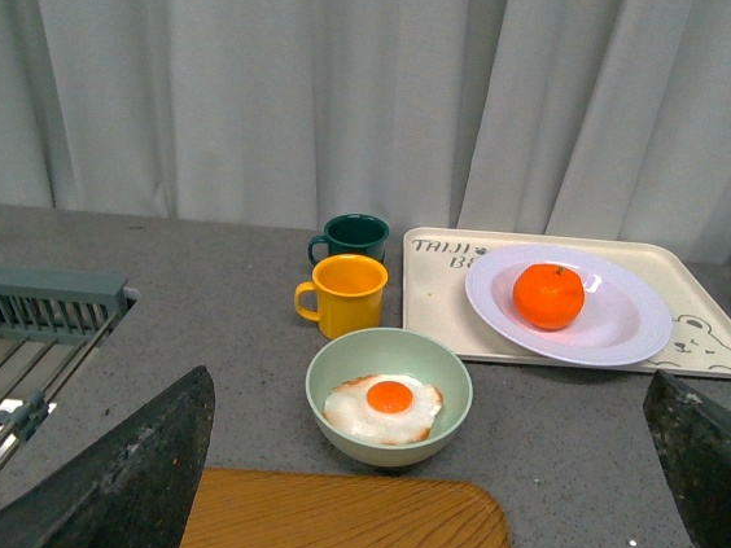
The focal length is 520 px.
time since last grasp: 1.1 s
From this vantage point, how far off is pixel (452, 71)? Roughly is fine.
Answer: That's 0.62 m.
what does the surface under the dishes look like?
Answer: a dark grey tabletop
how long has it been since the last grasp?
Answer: 1.1 s
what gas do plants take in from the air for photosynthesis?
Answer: plants take in carbon dioxide.
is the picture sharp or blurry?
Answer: mostly sharp and clear
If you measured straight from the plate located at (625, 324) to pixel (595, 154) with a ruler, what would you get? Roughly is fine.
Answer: Best guess: 0.22 m.
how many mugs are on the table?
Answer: there are two mugs.
